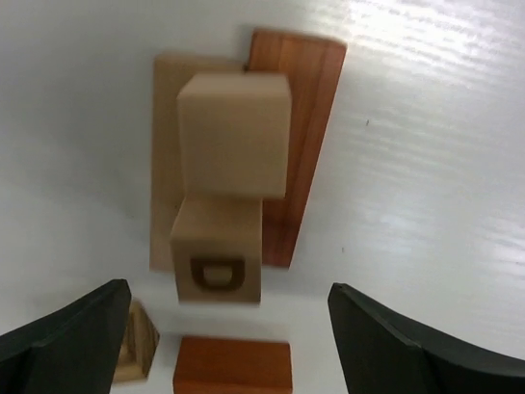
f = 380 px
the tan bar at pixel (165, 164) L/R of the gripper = left
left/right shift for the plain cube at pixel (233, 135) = right by 0.3 centimeters
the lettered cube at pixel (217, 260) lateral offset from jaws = left by 0.3 centimeters
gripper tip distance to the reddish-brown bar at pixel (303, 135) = 6.5 centimeters
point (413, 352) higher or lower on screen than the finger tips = lower
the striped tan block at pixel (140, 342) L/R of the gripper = left
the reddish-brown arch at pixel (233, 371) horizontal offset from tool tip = right by 0.3 centimeters
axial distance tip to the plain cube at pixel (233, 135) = 0.6 centimeters
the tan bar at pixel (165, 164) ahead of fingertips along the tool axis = 3.3 centimeters
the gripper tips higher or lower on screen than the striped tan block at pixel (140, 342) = higher
